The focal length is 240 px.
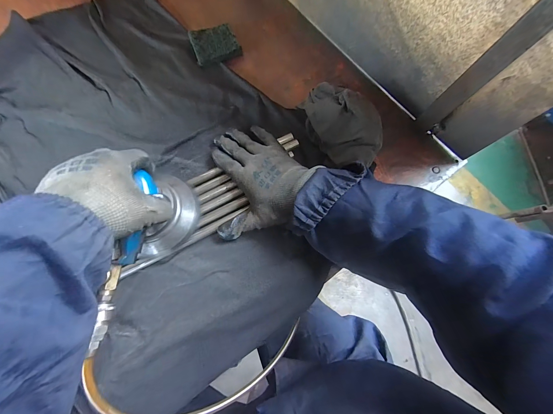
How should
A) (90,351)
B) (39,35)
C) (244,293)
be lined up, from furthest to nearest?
(39,35) → (244,293) → (90,351)

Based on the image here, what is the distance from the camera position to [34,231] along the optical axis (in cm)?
15.6

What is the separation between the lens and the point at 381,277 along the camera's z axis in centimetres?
30.4

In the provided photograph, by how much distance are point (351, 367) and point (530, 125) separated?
1.51 metres

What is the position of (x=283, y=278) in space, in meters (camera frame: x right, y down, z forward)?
(0.010, 0.097, 0.327)

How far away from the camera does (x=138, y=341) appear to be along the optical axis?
0.31m

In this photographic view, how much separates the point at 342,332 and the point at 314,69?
477 mm

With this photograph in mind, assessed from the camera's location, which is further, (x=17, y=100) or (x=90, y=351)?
(x=17, y=100)

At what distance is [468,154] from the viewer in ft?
1.18

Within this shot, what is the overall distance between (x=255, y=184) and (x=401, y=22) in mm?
290

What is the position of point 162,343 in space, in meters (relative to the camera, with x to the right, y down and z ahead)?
(-0.145, 0.174, 0.307)

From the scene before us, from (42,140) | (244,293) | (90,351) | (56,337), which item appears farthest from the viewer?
(42,140)

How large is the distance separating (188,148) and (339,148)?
0.23 m

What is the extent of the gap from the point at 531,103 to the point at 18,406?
517 millimetres

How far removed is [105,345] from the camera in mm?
311

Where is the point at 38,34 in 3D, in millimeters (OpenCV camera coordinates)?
(-431, -313, 438)

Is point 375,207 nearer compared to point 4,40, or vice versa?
point 375,207

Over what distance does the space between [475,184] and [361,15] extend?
3.538ft

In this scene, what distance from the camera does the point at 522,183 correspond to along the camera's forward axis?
116.0 cm

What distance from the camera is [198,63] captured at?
417mm

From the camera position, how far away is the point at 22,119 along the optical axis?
1.281ft

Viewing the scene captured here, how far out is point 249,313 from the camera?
1.028 feet
